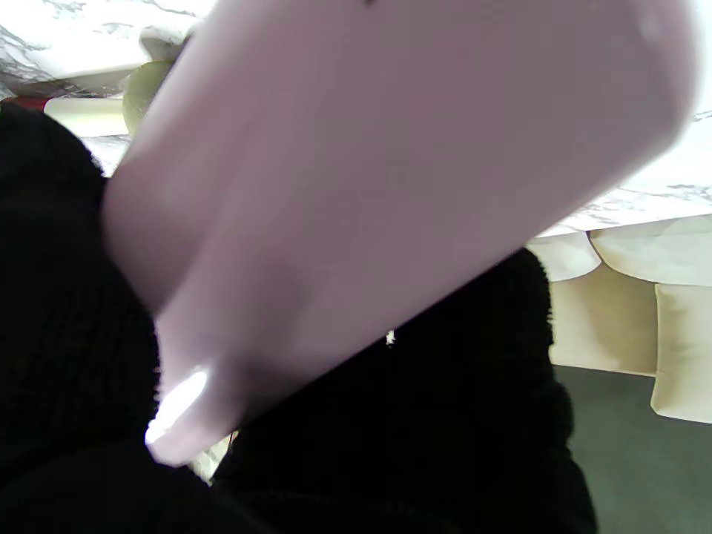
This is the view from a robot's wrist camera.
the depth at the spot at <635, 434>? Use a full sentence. The spot at <635, 434> sits 46.6 cm from the camera.
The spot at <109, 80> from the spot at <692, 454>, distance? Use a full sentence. The actual distance between the spot at <109, 80> and the spot at <692, 454> is close to 63.7 cm.
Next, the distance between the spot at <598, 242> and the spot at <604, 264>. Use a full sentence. A straight line from the spot at <598, 242> to the spot at <604, 264> would be 3.0 cm long.
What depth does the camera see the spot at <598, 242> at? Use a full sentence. The distance from the camera to the spot at <598, 242> is 53.5 cm.
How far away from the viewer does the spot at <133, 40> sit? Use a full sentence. The camera is separated from the spot at <133, 40> by 23.8 cm.
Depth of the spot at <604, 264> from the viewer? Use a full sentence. From the viewpoint of this photo, the spot at <604, 264> is 53.6 cm away.
